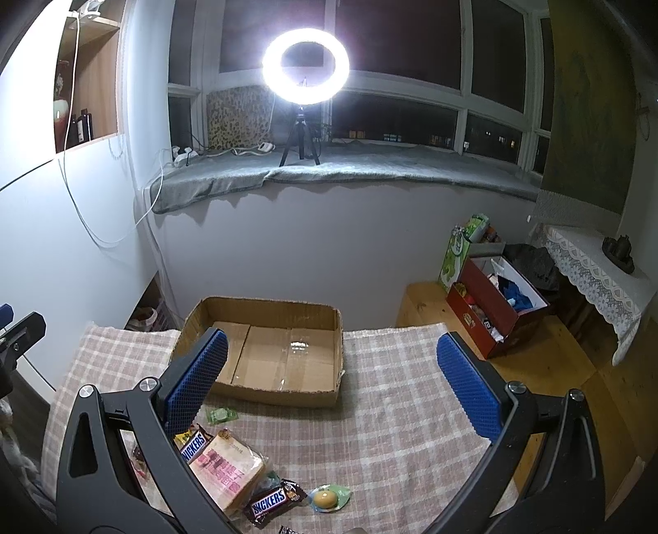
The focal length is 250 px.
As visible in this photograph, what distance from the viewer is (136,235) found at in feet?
2.159

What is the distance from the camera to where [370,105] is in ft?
4.172

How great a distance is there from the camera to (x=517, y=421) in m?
0.048

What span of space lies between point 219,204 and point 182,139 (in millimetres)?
787

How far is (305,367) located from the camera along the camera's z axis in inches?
15.21

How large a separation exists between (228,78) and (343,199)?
3.461 feet

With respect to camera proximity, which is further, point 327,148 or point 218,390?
point 327,148

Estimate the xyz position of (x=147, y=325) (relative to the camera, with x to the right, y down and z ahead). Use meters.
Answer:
(-0.660, 0.238, 0.721)

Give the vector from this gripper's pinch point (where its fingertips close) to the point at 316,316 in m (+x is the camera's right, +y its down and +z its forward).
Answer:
(-0.025, 0.065, 0.316)

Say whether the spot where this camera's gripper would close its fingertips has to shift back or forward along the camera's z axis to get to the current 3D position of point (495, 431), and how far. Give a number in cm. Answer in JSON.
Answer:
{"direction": "back", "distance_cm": 7.5}

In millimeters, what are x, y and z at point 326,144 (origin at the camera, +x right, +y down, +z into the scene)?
(-19, -591, 1203)

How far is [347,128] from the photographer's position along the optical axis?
133.5cm

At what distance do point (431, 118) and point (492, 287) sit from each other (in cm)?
119.3

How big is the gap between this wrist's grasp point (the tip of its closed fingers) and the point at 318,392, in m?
0.210

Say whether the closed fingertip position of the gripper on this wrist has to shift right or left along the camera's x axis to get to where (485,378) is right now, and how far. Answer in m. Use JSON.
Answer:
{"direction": "right", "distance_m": 0.055}

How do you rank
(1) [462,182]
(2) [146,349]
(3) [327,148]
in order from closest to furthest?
1. (2) [146,349]
2. (1) [462,182]
3. (3) [327,148]

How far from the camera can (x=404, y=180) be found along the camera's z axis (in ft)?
2.456

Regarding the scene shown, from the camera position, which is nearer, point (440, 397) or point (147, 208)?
point (440, 397)

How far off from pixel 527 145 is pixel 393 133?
1.175 m

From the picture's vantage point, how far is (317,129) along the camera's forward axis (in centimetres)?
131.8

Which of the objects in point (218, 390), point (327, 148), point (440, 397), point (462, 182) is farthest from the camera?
point (327, 148)

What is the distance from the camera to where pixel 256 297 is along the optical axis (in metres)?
0.923

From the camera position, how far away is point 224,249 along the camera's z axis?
0.803 metres

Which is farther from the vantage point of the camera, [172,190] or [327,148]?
[327,148]

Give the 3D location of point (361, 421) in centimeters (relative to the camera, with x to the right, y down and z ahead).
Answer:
(4.5, 23.5, 31.3)

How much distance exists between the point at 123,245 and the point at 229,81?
105.4 cm

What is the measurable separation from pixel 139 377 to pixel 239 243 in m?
0.547
